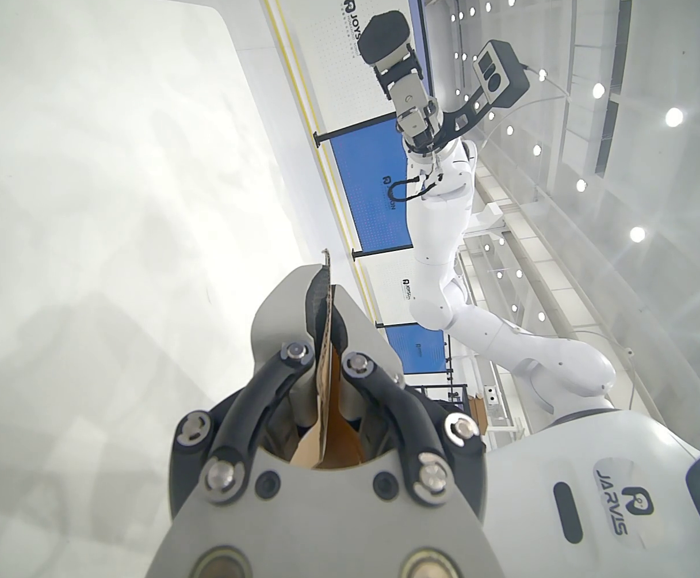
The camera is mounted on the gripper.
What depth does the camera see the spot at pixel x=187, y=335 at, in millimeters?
280 mm.
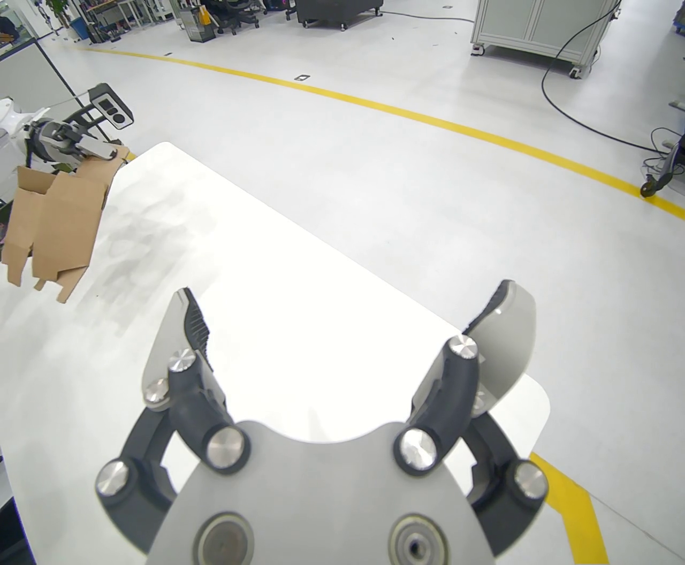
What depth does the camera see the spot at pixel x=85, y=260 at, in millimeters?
327 mm.
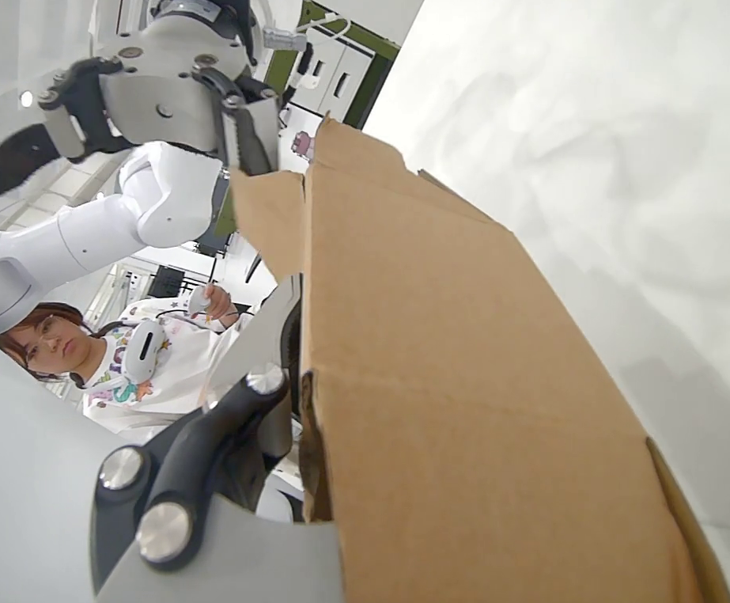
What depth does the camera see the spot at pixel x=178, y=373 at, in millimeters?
909 mm.
